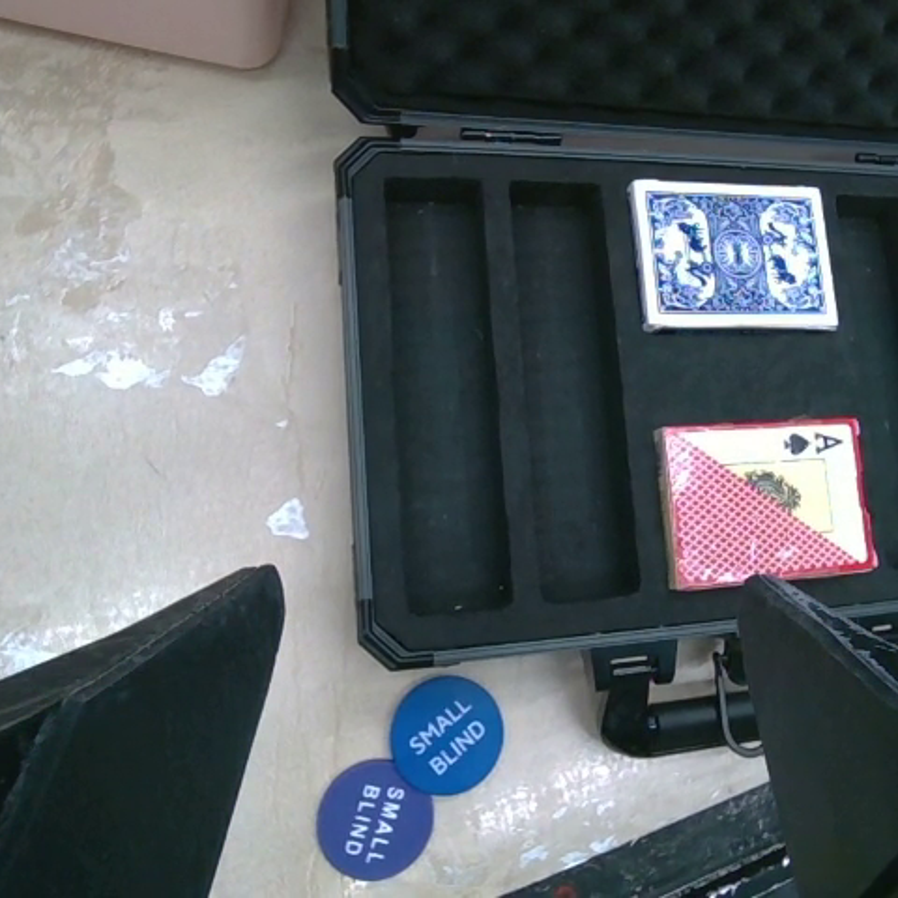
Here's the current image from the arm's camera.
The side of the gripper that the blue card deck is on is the right.
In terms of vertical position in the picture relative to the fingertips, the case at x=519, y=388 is further up.
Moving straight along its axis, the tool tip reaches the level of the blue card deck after 21 cm.
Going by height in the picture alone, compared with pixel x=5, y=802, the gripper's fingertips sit higher.
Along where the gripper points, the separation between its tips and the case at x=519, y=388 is 15 cm.
